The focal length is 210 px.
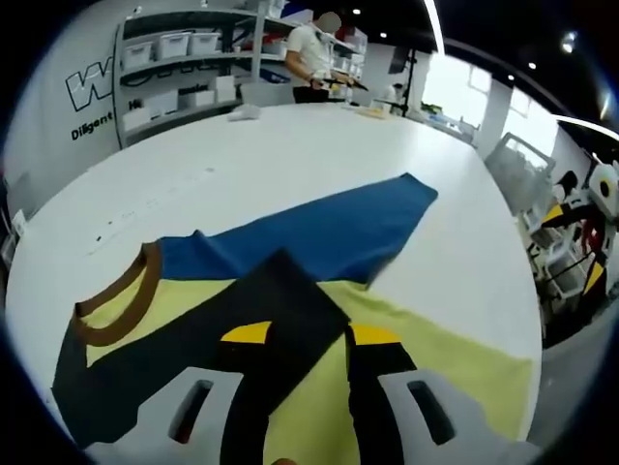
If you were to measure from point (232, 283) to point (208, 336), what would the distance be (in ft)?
0.167

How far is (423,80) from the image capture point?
3.621 meters

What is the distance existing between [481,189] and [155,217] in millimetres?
738

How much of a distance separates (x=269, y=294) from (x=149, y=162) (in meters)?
0.479

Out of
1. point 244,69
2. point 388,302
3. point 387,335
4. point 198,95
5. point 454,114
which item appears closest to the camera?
point 387,335

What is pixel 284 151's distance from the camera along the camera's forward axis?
0.416 meters

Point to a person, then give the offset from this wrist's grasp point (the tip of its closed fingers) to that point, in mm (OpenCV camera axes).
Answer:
(314, 58), offset (11, -1221, 900)

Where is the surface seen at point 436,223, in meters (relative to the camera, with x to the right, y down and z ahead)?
(0.186, -0.013, 0.271)

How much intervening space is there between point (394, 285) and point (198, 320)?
175mm

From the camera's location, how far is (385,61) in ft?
12.208

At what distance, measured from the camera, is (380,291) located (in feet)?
0.581

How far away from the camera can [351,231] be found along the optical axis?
23.1 cm

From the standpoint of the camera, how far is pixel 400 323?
0.494 ft

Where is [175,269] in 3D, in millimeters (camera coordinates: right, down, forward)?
(-130, 35, 160)

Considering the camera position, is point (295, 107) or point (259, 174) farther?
point (295, 107)

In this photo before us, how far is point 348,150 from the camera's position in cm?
46.3

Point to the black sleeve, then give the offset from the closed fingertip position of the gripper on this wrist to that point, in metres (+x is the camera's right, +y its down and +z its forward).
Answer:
(280,300), offset (-0.023, 0.003, 0.029)

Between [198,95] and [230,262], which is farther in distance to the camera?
[198,95]

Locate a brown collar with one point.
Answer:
[116, 310]

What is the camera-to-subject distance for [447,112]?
143.72 inches
